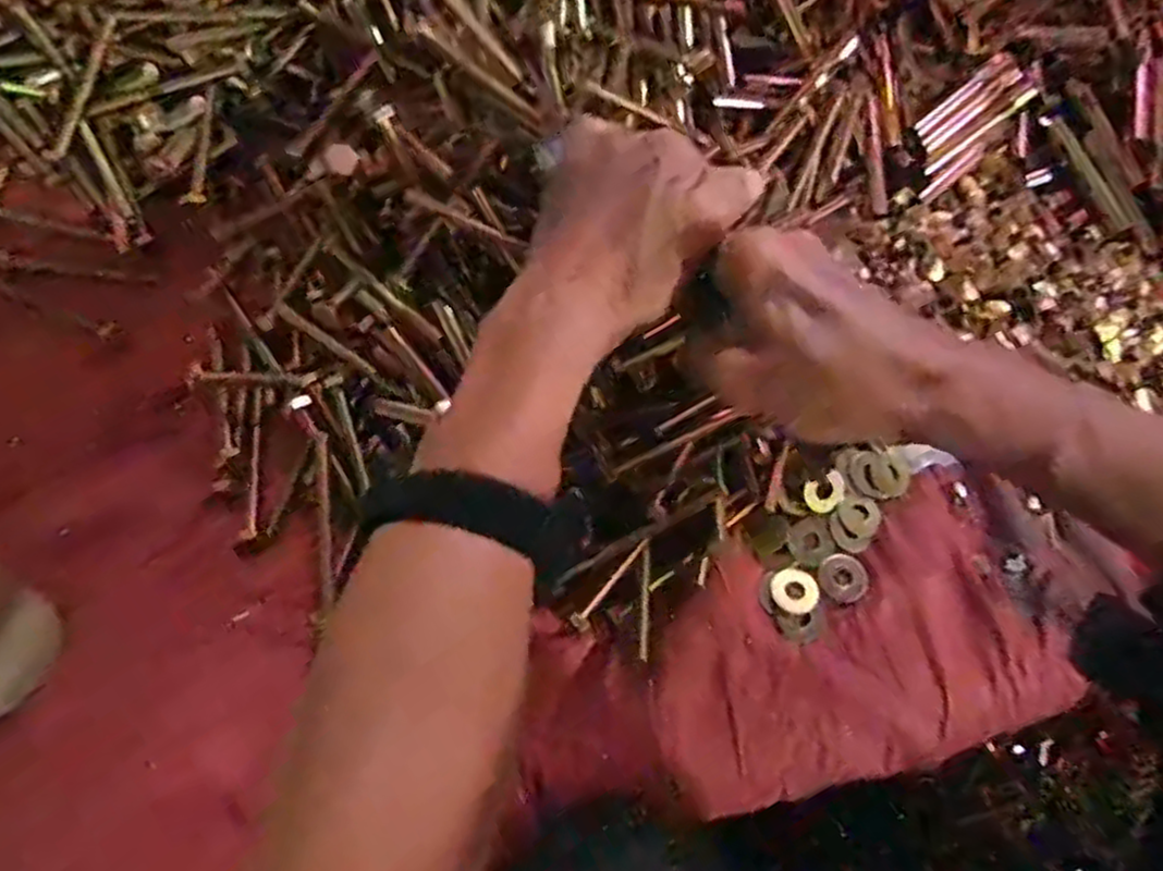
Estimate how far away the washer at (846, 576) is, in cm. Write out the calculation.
Endpoints: (817, 578), (869, 578)
Physical span ≈ 2.7 cm
Span in the image = 869 − 817 = 52 px
Focal length ≈ 800 px
Depth = focal length × physical span ÷ span in the image = 800 × 2.7 ÷ 52 = 41.5 cm
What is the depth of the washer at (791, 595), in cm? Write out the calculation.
Endpoints: (769, 591), (820, 591)
Physical span ≈ 2.7 cm
Span in the image = 820 − 769 = 51 px
Depth = focal length × physical span ÷ span in the image = 800 × 2.7 ÷ 51 = 42.4 cm
